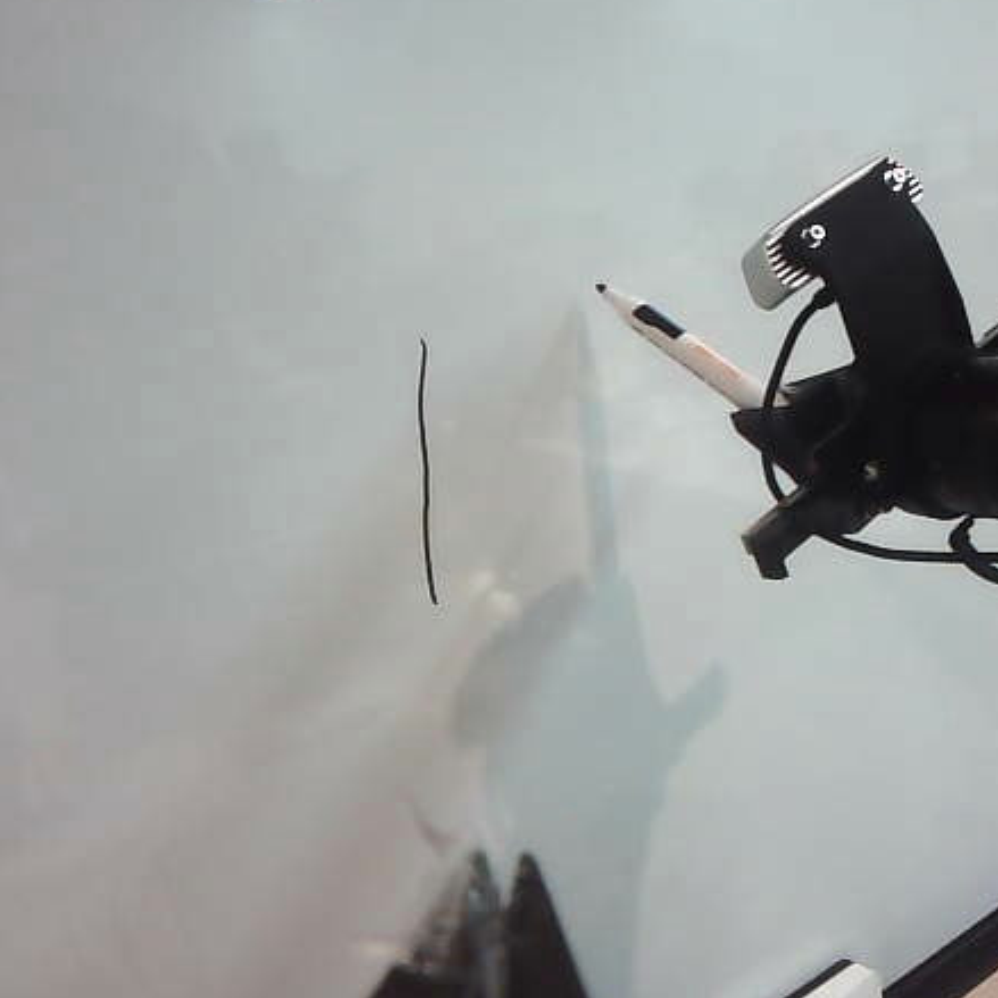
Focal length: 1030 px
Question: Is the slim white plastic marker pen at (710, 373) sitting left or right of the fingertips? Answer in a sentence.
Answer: Compared with the jaws, the slim white plastic marker pen at (710, 373) is off to the right.

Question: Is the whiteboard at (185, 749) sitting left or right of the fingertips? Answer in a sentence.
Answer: Compared with the jaws, the whiteboard at (185, 749) is off to the left.

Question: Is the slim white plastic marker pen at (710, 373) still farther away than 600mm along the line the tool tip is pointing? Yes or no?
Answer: no

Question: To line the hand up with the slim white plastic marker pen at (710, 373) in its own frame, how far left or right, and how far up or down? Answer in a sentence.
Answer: In the gripper's own frame, pointing the fingers straight at the slim white plastic marker pen at (710, 373) calls for a shift of 5.8cm to the right and 10.8cm down.

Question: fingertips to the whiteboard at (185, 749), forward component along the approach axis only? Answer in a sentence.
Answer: The gripper's remaining advance to be level with the whiteboard at (185, 749) is 27.6cm.

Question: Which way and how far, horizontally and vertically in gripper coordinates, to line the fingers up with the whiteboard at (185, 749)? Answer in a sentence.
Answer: To line the gripper up with the whiteboard at (185, 749) in its own frame, it should move 17.5cm to the left and 24.7cm down.

